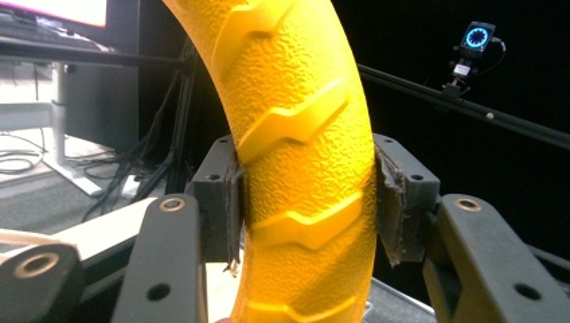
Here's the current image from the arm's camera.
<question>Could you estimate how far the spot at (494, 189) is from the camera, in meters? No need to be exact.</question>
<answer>Around 1.02 m</answer>
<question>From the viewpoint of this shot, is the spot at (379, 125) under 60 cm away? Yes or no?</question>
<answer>No</answer>
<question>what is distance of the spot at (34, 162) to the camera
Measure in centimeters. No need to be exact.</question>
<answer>Around 169 cm</answer>
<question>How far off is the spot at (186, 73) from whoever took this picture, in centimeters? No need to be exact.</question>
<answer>Around 143 cm</answer>
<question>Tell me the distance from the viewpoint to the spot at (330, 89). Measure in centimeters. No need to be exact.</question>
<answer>Around 8 cm</answer>
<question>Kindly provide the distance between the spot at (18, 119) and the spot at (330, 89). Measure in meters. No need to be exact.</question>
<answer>Around 1.98 m</answer>
